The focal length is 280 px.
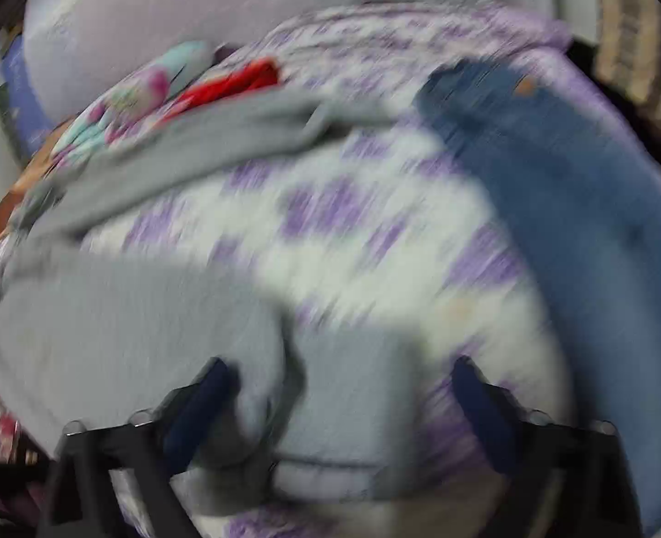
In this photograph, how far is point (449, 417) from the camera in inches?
3.64

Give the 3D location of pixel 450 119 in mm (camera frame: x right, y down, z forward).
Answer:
(93, -119, 185)

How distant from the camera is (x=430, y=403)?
0.322 ft

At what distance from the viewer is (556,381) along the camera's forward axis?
3.32 inches

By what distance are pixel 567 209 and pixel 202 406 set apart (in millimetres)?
181

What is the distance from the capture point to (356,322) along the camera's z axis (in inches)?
4.85

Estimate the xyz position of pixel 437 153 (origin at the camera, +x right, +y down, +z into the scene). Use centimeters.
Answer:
(8.2, -8.9, 19.3)

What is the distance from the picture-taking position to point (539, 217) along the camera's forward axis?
10.5cm

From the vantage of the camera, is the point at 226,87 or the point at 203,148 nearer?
the point at 203,148

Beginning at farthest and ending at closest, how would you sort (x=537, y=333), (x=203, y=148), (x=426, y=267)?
1. (x=203, y=148)
2. (x=426, y=267)
3. (x=537, y=333)

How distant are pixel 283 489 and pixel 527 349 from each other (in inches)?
4.60

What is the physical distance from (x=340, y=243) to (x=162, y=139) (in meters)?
0.34

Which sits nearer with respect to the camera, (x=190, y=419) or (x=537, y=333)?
(x=190, y=419)

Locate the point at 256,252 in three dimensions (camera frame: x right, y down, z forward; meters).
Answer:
(-0.042, -0.010, 0.160)

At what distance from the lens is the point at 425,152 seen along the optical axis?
19.7 cm

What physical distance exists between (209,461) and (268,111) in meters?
0.33

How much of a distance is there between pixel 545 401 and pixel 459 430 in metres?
0.04

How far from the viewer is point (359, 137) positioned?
0.744ft

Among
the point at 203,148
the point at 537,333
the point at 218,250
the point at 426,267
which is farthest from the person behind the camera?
the point at 203,148

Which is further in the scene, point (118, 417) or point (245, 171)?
point (245, 171)

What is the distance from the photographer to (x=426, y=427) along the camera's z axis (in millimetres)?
93

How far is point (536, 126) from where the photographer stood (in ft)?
0.46

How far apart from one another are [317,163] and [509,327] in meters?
0.17
